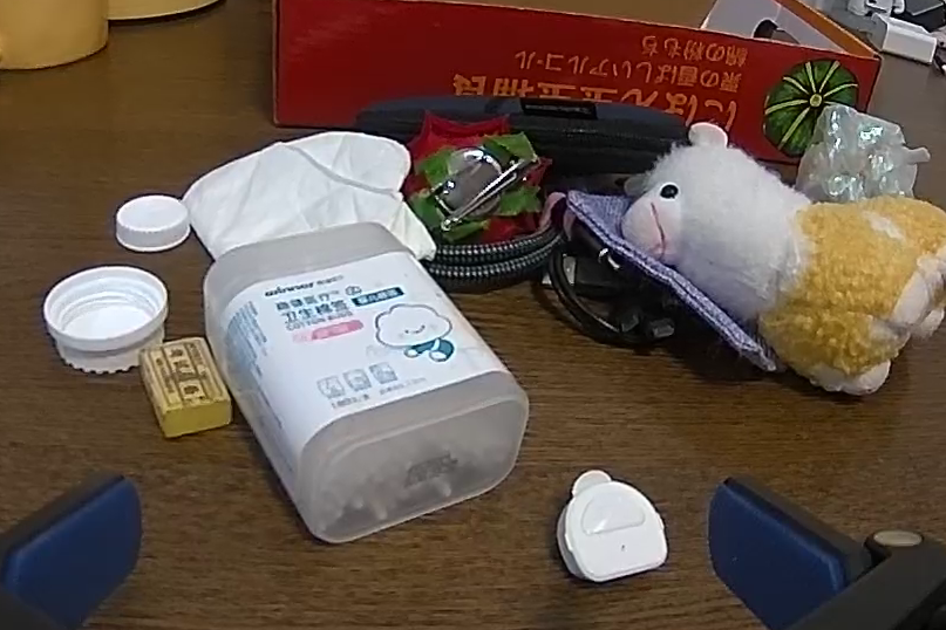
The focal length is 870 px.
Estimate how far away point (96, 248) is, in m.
0.33
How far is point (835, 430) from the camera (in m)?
0.28
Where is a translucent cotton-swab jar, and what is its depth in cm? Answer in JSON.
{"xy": [362, 370], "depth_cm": 21.9}
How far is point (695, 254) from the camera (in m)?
0.30
